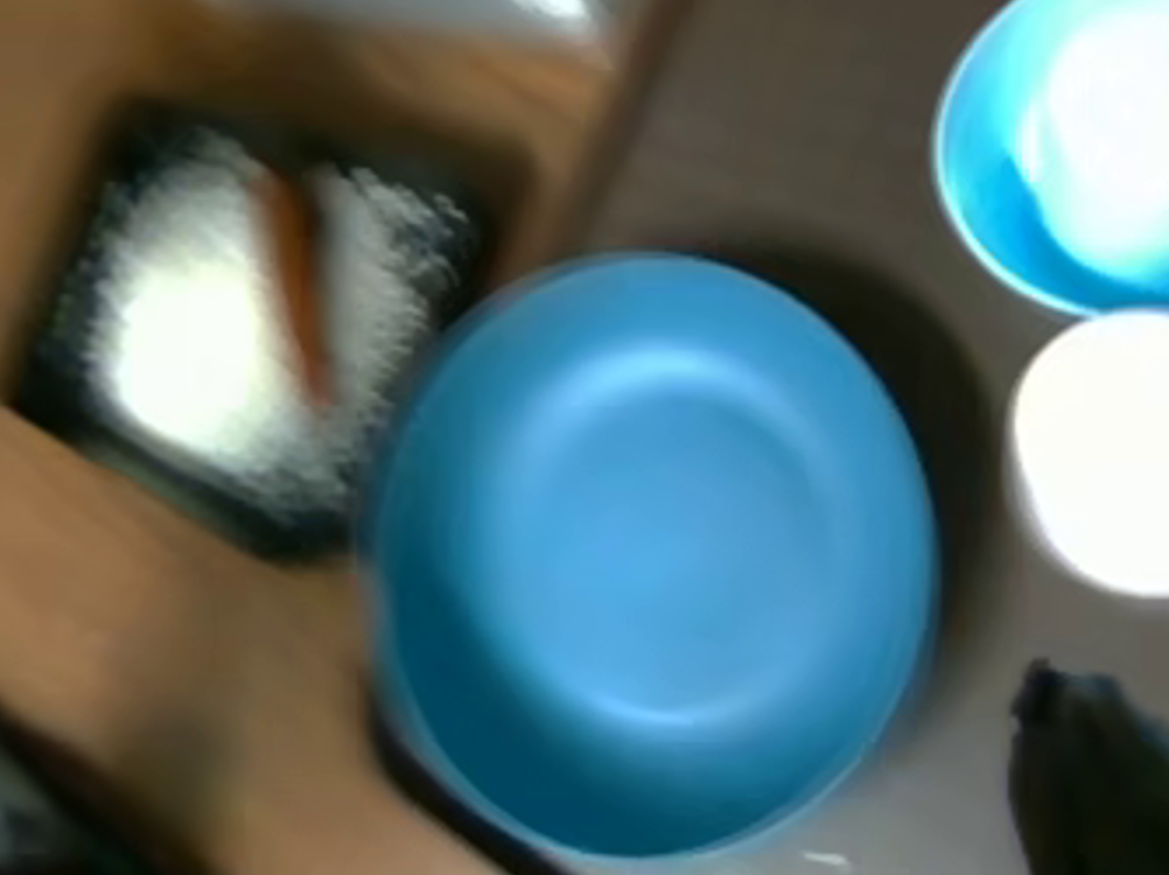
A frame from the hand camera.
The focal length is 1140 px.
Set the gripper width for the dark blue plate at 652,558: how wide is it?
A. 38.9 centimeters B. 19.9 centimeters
B
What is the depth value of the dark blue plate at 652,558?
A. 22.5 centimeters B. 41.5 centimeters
B
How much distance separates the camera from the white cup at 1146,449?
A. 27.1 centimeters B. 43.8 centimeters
A
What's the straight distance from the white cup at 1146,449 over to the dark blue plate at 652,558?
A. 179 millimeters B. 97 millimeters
A
